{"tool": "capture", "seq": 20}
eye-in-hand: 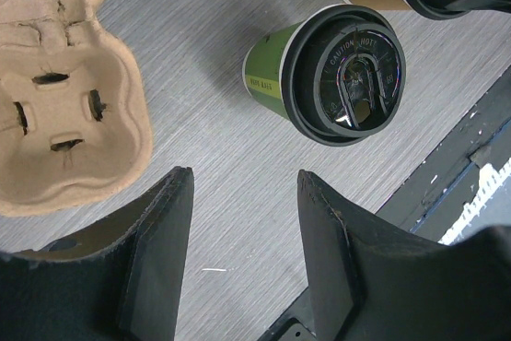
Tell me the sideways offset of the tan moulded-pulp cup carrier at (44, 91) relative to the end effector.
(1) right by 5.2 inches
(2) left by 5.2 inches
2
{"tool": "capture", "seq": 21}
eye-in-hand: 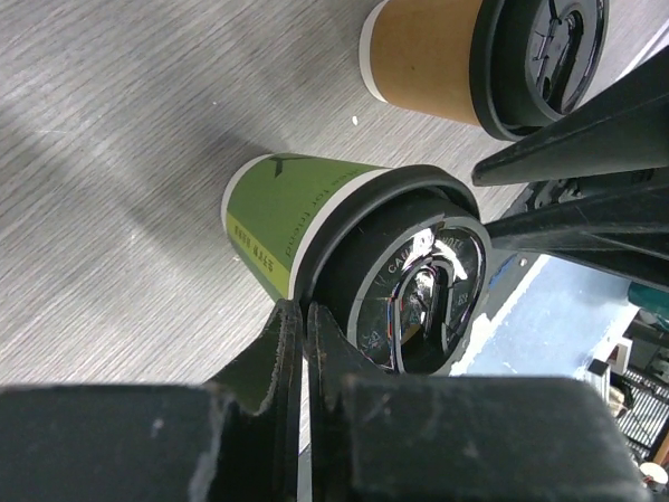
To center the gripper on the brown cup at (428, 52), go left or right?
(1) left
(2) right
2
